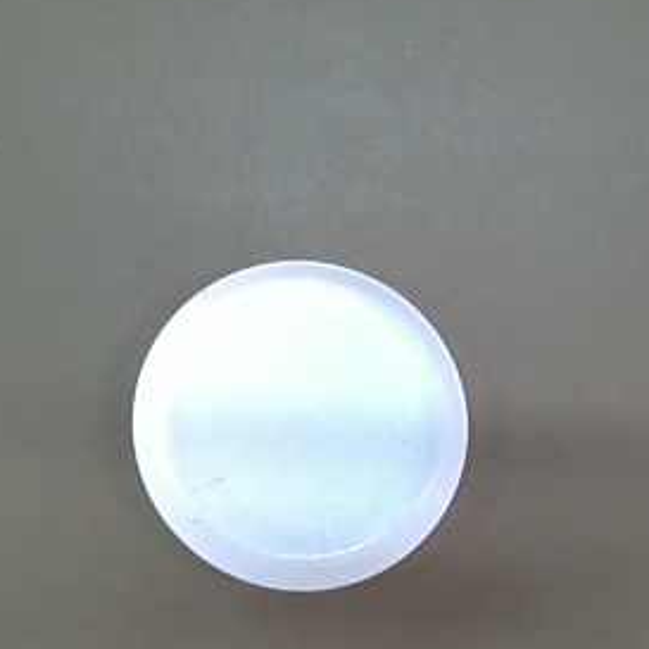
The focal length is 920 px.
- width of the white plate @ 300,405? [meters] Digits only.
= 0.185
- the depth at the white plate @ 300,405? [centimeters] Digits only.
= 52.0
